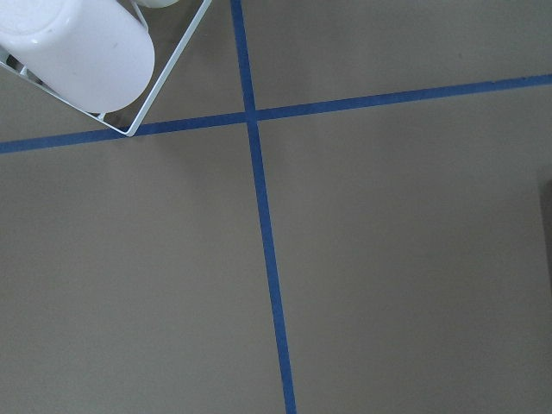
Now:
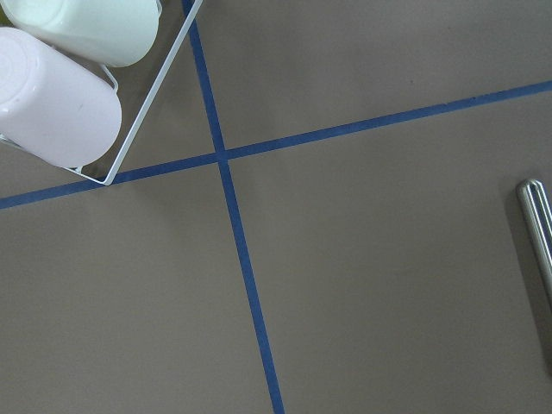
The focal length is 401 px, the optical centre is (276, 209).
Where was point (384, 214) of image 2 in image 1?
[414, 193]
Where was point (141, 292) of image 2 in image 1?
[158, 251]
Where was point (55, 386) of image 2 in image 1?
[64, 337]
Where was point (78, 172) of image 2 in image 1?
[100, 119]
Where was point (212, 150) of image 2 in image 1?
[242, 109]
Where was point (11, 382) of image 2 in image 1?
[20, 328]
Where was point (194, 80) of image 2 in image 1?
[229, 32]
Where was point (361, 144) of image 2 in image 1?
[399, 117]
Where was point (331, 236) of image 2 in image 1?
[357, 211]
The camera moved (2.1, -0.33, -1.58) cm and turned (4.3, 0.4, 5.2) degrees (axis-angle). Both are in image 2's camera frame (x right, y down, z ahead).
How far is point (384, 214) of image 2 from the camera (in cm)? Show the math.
In image 1: (414, 193)
Lens distortion: small
Without the rotation = (414, 193) rotated by (-4.3, -0.4, -5.2) degrees = (410, 211)
Shift in x = 410 − 384 = 26 px
Pixels from centre = 410 − 276 = 134 px
Depth = (focal length × move right − pixels from centre × move ahead) / shift = (401 × 2.1 − 134 × (-1.58)) / 26 = (842.1 − (-211.72)) / 26 = 1053.82 / 26 = 40.5 cm
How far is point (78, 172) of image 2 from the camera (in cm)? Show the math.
In image 1: (100, 119)
Lens distortion: small
Without the rotation = (100, 119) rotated by (-4.3, -0.4, -5.2) degrees = (93, 166)
Shift in x = 93 − 78 = 15 px
Pixels from centre = 93 − 276 = -183 px
Depth = (focal length × move right − pixels from centre × move ahead) / shift = (401 × 2.1 − (-183) × (-1.58)) / 15 = (842.1 − 289.14) / 15 = 552.96 / 15 = 36.9 cm
